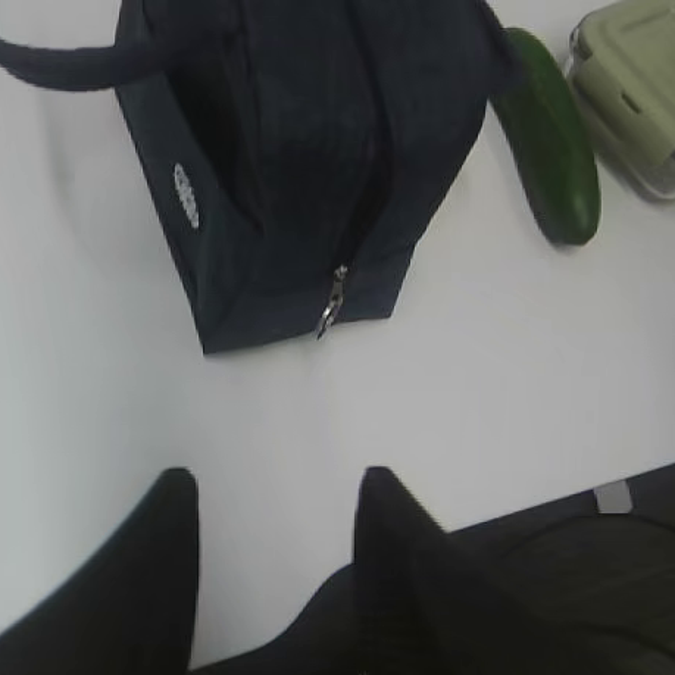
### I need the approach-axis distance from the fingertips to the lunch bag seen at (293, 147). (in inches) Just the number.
7.0

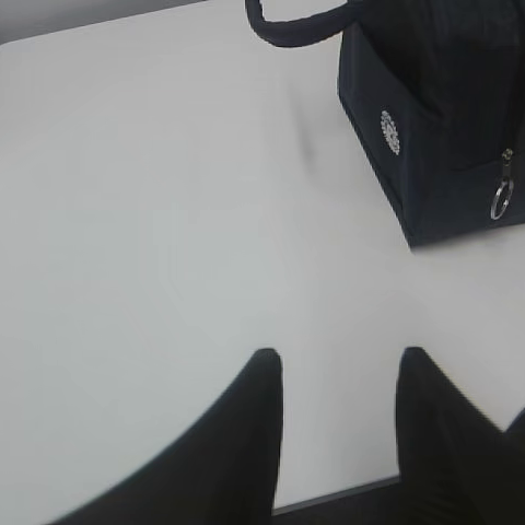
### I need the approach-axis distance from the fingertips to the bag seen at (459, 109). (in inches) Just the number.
9.1

